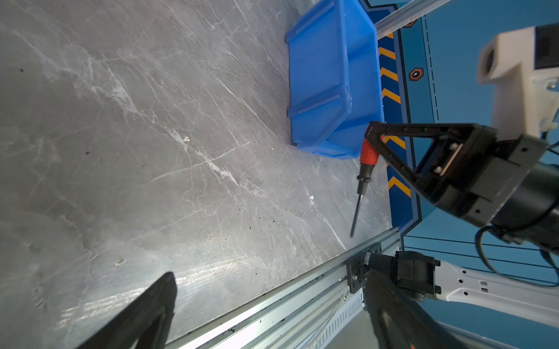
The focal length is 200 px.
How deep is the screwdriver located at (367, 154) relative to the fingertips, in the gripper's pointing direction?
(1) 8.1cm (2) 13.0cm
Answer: 2
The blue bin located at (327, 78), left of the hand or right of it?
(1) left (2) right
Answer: 2
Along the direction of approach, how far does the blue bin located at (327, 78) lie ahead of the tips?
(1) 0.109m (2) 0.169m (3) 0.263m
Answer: 3
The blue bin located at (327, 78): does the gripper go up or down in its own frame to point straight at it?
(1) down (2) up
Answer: 2
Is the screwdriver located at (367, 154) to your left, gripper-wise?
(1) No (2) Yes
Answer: 1
